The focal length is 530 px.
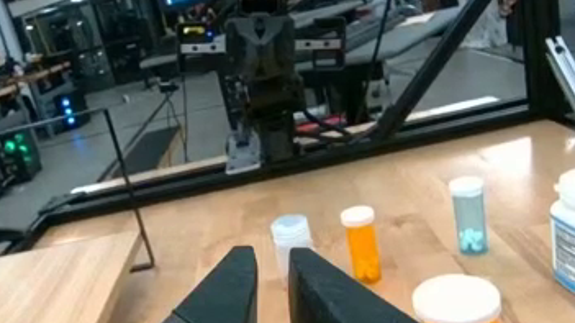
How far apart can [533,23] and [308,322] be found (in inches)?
29.04

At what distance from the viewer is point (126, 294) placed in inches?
20.10

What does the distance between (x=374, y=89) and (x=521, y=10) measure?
0.520 metres

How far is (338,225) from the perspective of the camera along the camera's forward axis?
57.4 centimetres

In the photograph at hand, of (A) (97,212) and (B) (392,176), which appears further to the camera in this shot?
(A) (97,212)

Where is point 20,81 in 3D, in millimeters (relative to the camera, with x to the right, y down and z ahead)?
(-2432, -737, 4587)

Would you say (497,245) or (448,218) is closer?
(497,245)

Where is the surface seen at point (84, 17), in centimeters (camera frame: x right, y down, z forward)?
(-188.1, -133.5, 475.4)

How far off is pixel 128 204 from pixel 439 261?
1.527 feet

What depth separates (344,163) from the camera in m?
0.754

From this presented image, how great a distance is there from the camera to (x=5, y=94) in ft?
14.673

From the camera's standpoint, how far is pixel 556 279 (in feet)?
1.345

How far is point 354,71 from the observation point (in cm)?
122.2

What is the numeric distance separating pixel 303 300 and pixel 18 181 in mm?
4895

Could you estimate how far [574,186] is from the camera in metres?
0.372

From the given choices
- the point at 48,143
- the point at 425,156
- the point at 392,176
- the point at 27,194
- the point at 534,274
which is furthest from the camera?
the point at 48,143

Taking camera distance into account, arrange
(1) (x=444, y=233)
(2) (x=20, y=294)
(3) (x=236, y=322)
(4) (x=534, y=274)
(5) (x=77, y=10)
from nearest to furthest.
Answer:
1. (3) (x=236, y=322)
2. (4) (x=534, y=274)
3. (2) (x=20, y=294)
4. (1) (x=444, y=233)
5. (5) (x=77, y=10)

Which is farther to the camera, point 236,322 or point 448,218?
point 448,218

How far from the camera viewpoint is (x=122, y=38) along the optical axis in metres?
4.860

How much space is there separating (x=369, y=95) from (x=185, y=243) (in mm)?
758

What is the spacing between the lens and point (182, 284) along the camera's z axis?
512 mm

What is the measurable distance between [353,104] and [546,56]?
55.3cm

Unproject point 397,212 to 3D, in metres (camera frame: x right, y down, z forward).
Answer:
(0.112, 0.054, 0.573)
